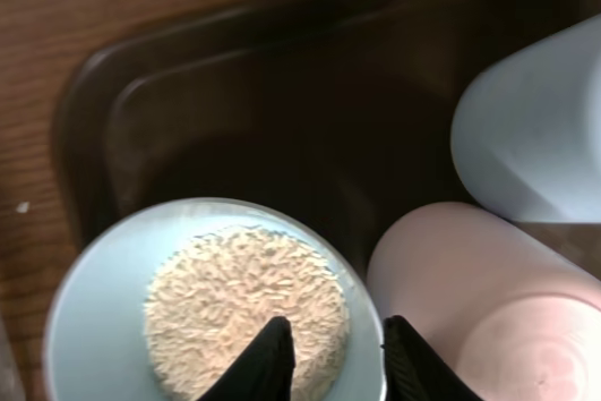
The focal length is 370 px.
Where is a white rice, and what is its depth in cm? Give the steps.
Pixel: (246, 276)
Edges: (145, 313), (347, 319)
Apparent span = sqrt((347 - 145)**2 + (319 - 313)**2) = 202 px
Physical span ~ 9.3 cm
Depth = focal length * physical span / apparent span = 370 * 9.3 / 202 = 17.0 cm
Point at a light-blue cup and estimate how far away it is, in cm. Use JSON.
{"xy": [100, 374], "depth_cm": 14.6}
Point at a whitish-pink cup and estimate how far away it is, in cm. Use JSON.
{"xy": [524, 323], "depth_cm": 8.6}
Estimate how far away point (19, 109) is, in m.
0.17
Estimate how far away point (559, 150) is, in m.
0.10
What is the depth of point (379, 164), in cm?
16.9
